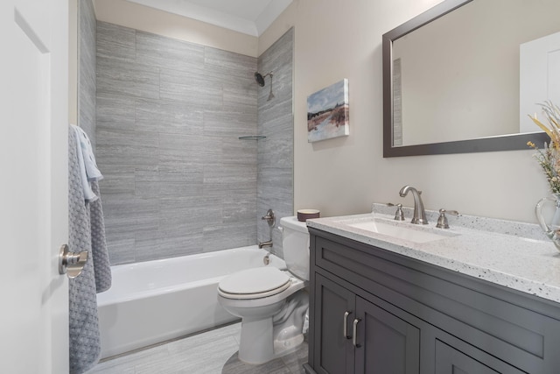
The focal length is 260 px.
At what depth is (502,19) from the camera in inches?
40.8

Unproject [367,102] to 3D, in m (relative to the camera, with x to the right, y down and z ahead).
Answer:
(0.54, -0.52, 1.60)

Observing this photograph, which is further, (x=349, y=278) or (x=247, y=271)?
(x=247, y=271)

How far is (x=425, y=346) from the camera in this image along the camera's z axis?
791 millimetres

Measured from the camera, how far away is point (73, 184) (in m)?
1.12

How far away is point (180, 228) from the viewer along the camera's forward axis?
258cm

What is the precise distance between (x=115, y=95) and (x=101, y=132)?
36 cm

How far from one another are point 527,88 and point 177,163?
8.17 feet

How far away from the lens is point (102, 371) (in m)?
1.58

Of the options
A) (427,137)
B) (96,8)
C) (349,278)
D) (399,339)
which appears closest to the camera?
(399,339)

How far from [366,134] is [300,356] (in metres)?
1.48

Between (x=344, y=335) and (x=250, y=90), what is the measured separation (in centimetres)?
255

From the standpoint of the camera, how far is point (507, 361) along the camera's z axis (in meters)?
0.62

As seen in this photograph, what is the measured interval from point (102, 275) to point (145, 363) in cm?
67

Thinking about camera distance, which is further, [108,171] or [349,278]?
[108,171]

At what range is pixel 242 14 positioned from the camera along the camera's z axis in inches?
107

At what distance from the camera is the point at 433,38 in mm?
1271

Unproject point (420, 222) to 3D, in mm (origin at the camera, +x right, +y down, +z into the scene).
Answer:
(665, 170, 1248)

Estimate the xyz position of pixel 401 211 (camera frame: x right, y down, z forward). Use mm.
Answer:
(616, 125, 1340)

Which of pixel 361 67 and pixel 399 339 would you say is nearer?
pixel 399 339

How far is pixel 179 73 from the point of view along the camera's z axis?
255 cm

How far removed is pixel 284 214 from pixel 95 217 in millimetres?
1466

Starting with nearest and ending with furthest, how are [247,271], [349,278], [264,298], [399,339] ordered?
[399,339] < [349,278] < [264,298] < [247,271]
